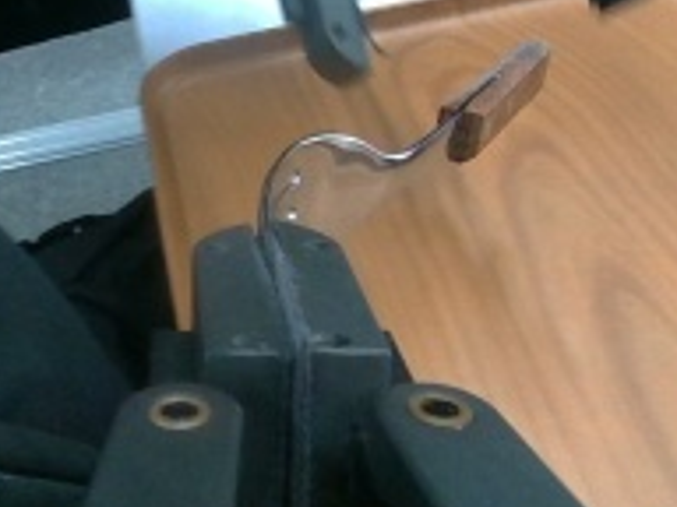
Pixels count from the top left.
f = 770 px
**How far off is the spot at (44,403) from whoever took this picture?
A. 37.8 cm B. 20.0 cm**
B.

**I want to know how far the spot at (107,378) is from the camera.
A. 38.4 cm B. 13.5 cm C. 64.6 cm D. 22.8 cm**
D.

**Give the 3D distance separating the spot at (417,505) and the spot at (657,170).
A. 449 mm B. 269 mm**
B.

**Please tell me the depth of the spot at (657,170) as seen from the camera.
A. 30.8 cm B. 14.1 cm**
A.

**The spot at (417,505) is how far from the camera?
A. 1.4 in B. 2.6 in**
B.

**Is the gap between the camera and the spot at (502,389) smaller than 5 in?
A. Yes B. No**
B.

